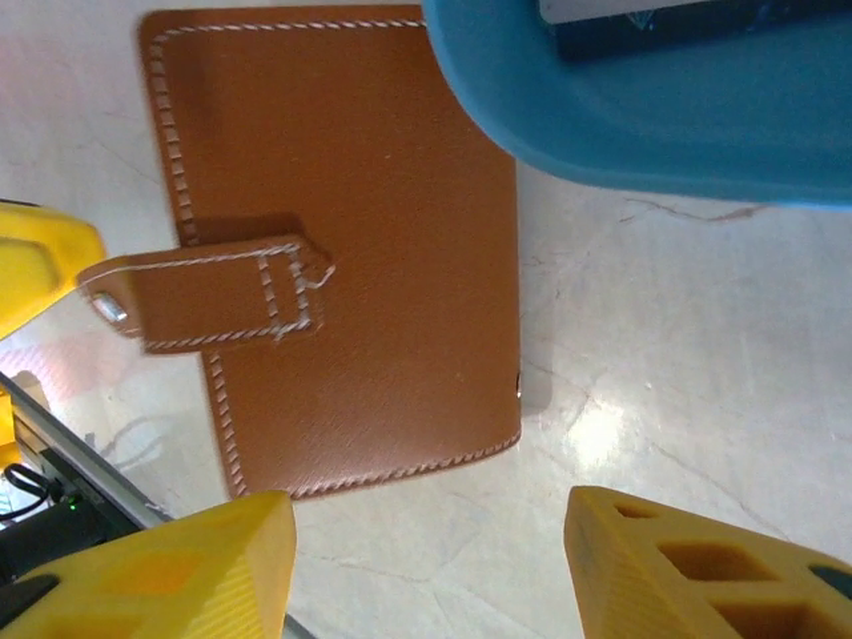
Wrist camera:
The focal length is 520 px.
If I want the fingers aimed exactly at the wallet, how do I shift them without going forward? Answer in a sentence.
For the TCP to aim directly at the wallet, the required in-plane correction is 1.9 cm left and 2.9 cm up.

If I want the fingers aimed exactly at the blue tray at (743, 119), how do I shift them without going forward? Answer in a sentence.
For the TCP to aim directly at the blue tray, the required in-plane correction is 5.9 cm right and 6.4 cm up.

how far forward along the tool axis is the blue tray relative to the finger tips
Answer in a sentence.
The approach-axis offset between the TCP and the blue tray is 3.7 cm.

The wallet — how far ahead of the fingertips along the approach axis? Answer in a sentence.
For the fingertips to be even with the wallet, the arm must advance 3.9 cm.

